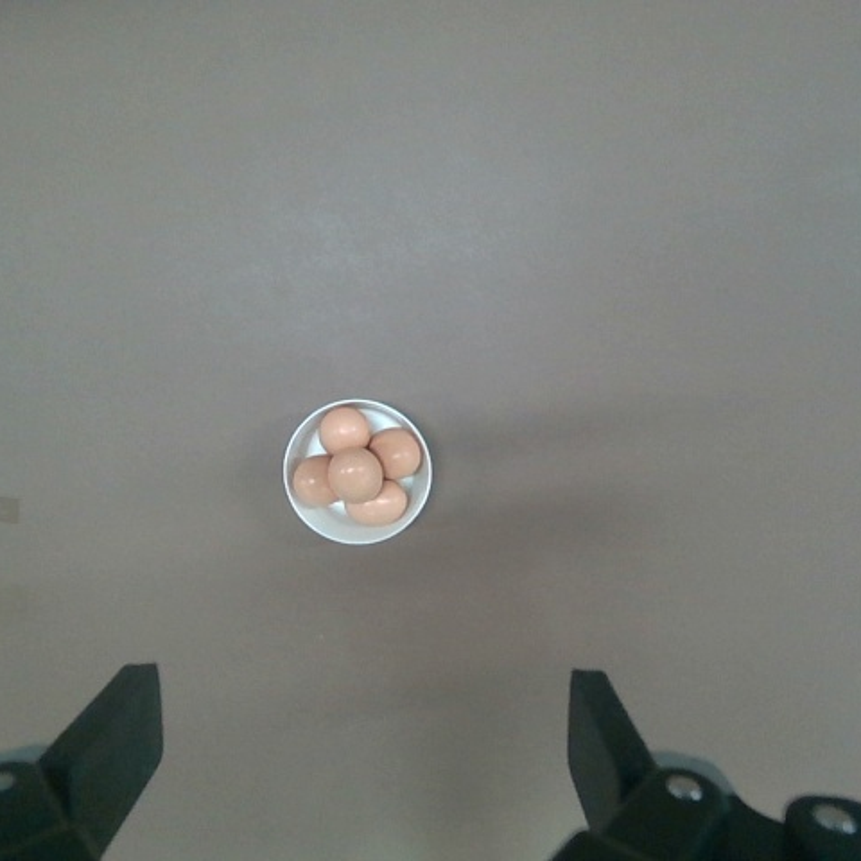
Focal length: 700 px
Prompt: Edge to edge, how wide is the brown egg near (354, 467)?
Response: approximately 42 mm

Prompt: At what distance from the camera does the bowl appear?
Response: approximately 574 mm

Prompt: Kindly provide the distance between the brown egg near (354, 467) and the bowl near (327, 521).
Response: approximately 65 mm

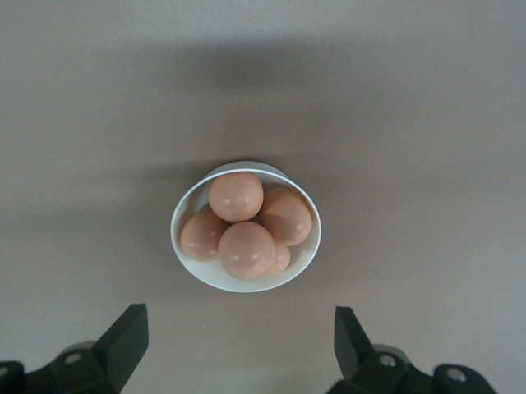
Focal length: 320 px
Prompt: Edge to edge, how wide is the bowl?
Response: approximately 114 mm

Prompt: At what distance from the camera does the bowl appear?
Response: approximately 275 mm

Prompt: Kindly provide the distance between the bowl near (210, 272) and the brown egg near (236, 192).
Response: approximately 88 mm

